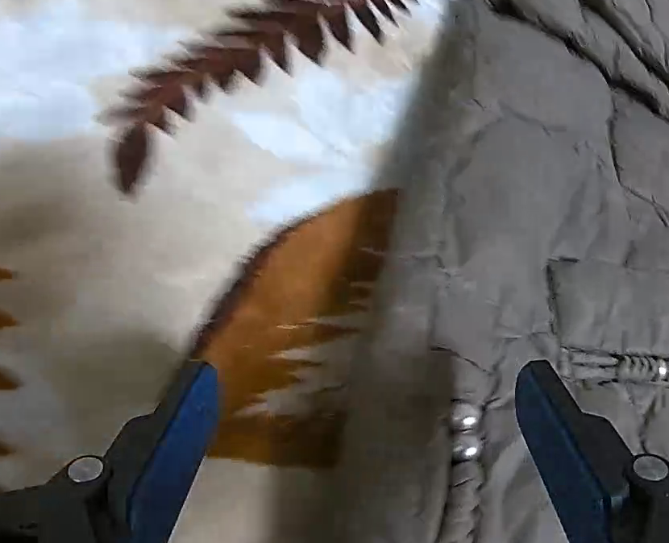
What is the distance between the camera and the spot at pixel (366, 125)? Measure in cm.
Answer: About 22.6 centimeters from the camera.
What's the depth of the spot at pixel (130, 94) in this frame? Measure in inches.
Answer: Maybe 7.2 inches.
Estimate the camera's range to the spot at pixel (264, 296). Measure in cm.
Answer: Somewhere near 17.5 centimeters.
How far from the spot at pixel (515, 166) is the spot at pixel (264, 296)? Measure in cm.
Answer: ~11.7 centimeters
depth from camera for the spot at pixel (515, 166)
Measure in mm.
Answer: Maybe 199 millimeters.
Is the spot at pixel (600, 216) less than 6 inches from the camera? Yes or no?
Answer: no
